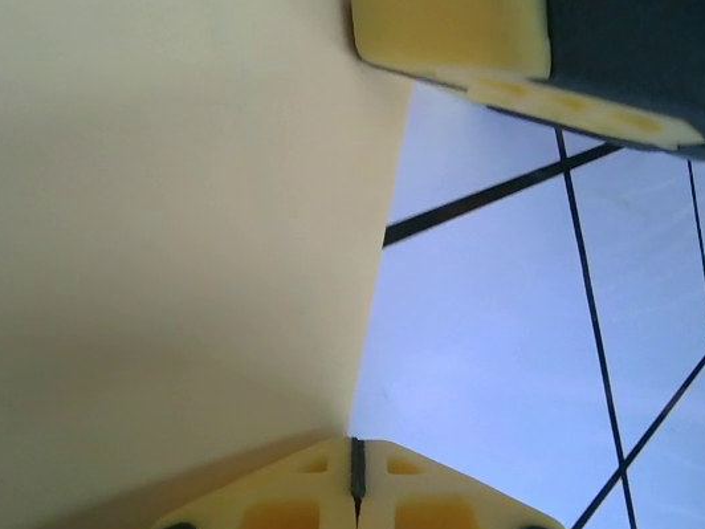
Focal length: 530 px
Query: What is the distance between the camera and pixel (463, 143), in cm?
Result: 12.3 centimetres
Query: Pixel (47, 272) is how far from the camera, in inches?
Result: 2.7 inches
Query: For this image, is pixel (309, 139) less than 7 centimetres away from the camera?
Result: no
